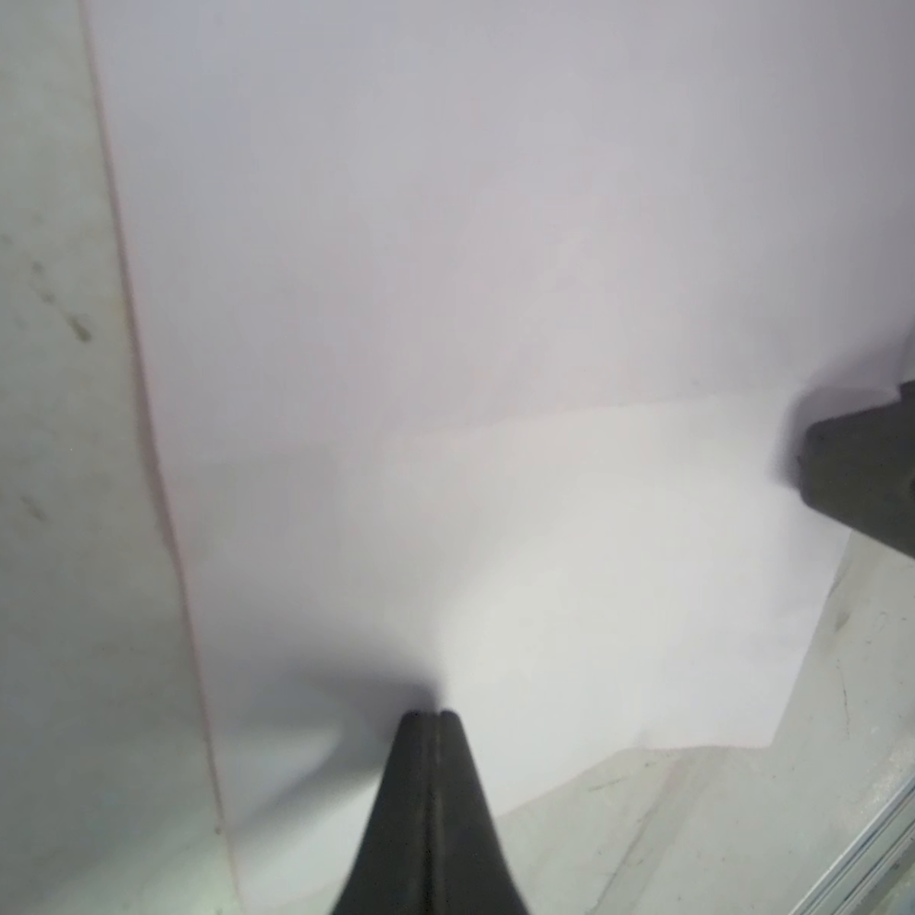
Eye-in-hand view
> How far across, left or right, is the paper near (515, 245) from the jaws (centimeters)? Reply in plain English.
The left/right displacement of the paper near (515, 245) relative to the tool tip is 1.2 centimeters right.
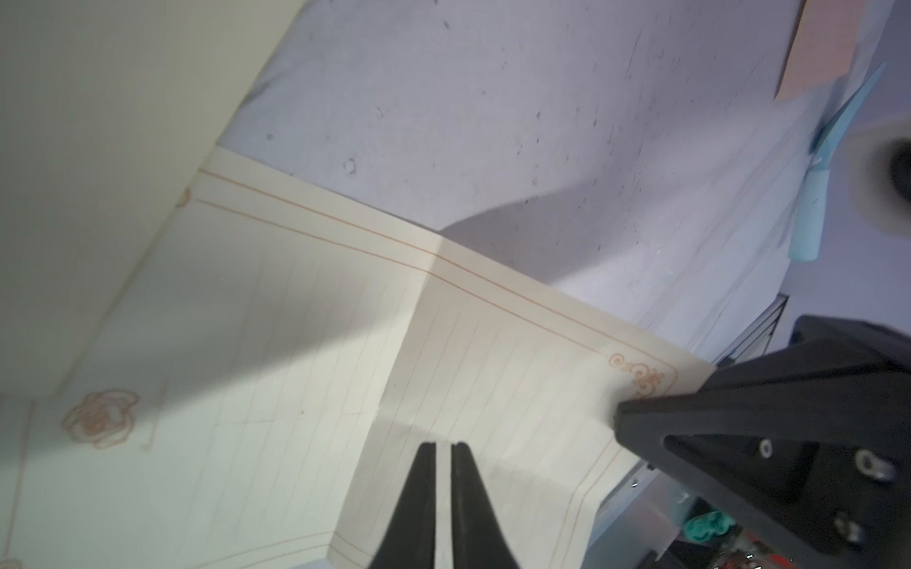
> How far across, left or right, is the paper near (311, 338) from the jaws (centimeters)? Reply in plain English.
The left/right displacement of the paper near (311, 338) relative to the tool tip is 4.6 centimeters left.
